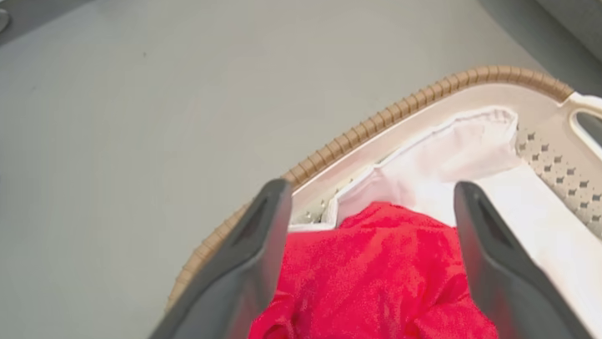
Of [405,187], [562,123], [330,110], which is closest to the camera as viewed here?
[562,123]

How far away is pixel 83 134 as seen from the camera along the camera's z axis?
440 mm

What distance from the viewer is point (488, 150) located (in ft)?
0.97

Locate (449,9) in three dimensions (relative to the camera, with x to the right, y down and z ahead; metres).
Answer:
(0.179, -0.193, 0.467)

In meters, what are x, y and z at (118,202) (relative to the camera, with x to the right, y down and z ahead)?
(-0.170, 0.031, 0.408)

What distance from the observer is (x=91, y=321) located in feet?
1.21

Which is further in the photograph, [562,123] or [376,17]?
[376,17]

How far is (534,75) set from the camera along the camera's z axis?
0.816ft

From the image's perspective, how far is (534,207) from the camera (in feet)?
0.97

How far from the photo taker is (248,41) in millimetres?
470

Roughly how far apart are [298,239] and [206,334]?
18.3 cm

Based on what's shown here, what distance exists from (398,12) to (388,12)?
13 millimetres

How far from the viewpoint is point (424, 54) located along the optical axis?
0.44 metres

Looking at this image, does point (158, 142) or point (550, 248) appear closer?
point (550, 248)

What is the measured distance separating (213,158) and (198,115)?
0.05 meters

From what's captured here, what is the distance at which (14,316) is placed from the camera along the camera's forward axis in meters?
0.38

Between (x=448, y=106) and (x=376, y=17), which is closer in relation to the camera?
(x=448, y=106)

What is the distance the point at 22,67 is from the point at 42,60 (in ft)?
0.07

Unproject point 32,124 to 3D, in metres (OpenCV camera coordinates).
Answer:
(-0.272, -0.046, 0.449)

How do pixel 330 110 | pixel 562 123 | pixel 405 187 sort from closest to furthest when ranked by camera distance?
pixel 562 123, pixel 405 187, pixel 330 110

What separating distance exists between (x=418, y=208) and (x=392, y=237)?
51 mm

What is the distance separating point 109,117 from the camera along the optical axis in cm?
44.5

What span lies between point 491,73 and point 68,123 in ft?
1.34
